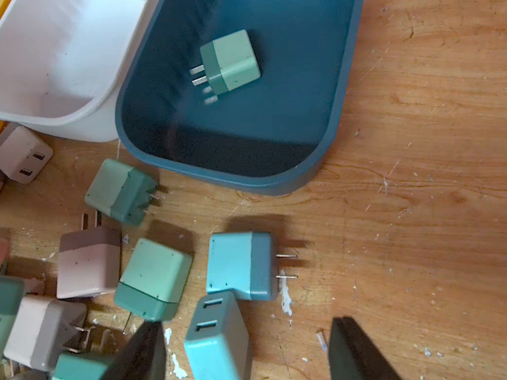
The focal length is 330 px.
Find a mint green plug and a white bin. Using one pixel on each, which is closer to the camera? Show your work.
Mint green plug: at (151, 286), depth ≈ 22.9 cm
White bin: at (60, 49), depth ≈ 38.2 cm
Depths: 22.9 < 38.2
Answer: mint green plug
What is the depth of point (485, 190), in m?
0.226
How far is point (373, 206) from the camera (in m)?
0.240
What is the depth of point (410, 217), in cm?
23.1
